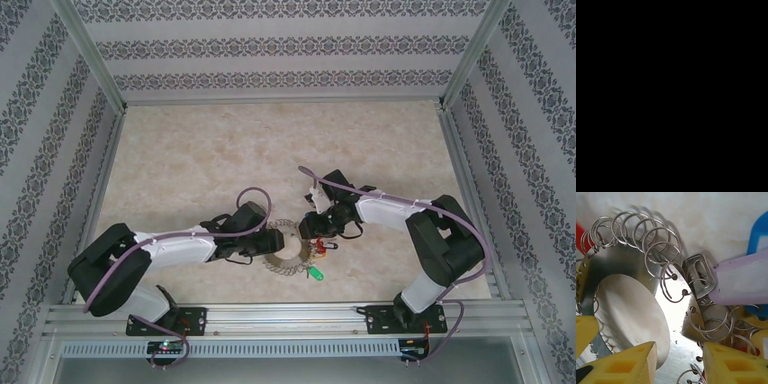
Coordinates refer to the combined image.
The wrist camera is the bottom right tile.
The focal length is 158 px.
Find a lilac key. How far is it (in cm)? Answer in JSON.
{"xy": [755, 280], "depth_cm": 7.4}
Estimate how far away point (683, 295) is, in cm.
10.0
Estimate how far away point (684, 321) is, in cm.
10.6
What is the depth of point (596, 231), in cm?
13.3
